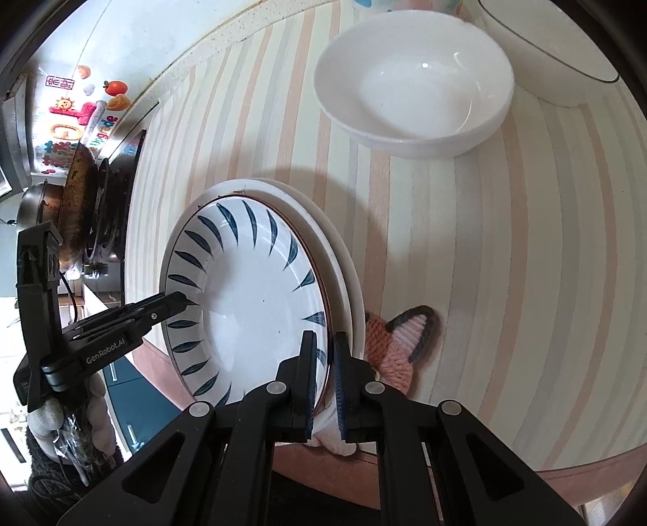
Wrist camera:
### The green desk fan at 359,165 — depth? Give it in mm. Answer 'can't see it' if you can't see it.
can't see it

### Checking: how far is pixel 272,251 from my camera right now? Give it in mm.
roughly 157 millimeters

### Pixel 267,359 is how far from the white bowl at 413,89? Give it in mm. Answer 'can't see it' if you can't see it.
roughly 223 millimeters

